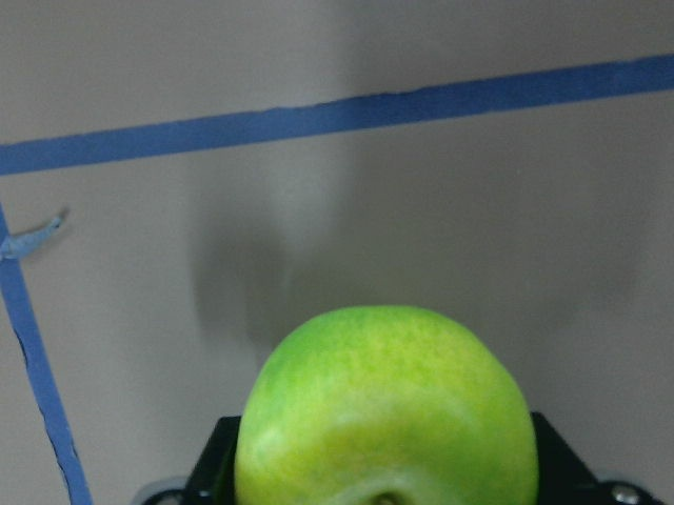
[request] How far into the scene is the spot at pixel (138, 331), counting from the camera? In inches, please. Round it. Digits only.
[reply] 7
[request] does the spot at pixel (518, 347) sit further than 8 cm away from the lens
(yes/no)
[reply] yes
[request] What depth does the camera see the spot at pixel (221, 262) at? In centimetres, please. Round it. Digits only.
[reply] 16
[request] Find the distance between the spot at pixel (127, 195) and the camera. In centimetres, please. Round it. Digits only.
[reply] 16
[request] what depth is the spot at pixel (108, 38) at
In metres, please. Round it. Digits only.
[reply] 0.15
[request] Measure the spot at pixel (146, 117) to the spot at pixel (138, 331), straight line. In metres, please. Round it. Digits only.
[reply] 0.07
